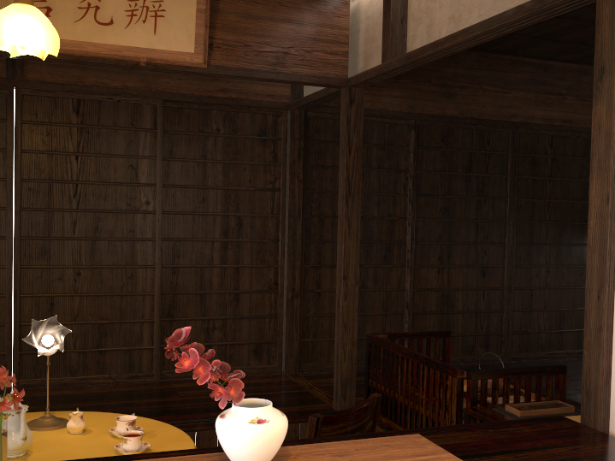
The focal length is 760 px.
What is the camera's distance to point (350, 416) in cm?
274

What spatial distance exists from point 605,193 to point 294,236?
11.5 feet

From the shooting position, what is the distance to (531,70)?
6399 mm

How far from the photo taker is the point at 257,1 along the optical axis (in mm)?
4439

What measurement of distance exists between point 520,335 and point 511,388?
2.45 metres

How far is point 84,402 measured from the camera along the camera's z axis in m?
4.83

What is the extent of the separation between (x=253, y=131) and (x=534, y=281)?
277cm

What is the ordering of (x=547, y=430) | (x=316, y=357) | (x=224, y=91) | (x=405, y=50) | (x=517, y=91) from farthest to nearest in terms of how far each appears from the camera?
1. (x=517, y=91)
2. (x=316, y=357)
3. (x=224, y=91)
4. (x=405, y=50)
5. (x=547, y=430)

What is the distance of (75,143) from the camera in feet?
17.3

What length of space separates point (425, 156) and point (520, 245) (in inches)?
46.7

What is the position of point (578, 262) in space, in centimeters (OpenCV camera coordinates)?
(242, 28, 664)

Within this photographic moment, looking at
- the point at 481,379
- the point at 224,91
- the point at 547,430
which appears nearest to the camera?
the point at 547,430

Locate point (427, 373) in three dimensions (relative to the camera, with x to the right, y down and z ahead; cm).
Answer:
(61, 73, 385)

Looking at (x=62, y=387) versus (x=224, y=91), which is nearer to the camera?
(x=62, y=387)

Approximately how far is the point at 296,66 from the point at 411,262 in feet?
7.18

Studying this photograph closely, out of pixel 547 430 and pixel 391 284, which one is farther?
pixel 391 284

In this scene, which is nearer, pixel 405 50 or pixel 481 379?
pixel 481 379

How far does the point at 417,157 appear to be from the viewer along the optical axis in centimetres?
610

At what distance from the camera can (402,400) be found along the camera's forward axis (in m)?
4.12

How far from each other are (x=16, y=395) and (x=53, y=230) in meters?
2.59

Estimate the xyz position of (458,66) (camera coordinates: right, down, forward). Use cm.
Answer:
(123, -134, 617)

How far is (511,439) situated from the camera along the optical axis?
91.6 inches

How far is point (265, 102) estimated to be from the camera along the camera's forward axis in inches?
222
